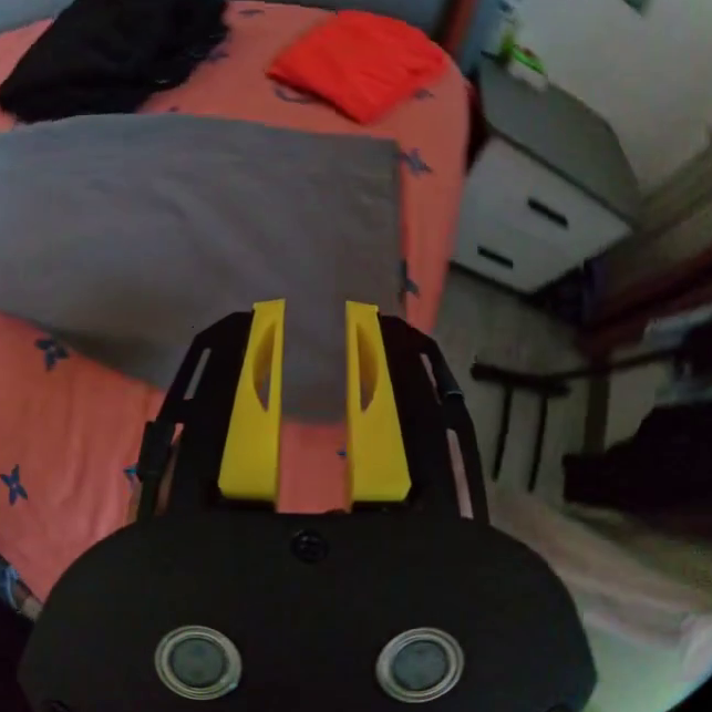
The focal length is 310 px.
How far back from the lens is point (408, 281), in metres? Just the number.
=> 0.340
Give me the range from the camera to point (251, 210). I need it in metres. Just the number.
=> 0.304
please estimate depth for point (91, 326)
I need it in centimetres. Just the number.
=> 24.7
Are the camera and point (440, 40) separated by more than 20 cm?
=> Yes.
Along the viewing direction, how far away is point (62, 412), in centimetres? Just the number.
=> 23.1
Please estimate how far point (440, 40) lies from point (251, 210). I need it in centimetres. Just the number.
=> 68.5
